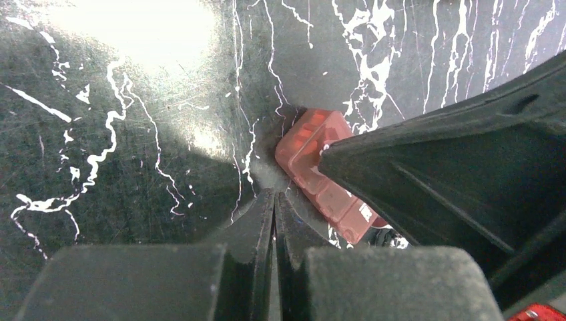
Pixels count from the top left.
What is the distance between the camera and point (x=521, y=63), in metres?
0.303
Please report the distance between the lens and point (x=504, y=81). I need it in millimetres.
293
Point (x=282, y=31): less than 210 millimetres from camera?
Yes.
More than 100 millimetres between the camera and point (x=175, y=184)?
Yes.
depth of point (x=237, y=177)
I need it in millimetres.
149
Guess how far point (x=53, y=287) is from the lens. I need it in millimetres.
31
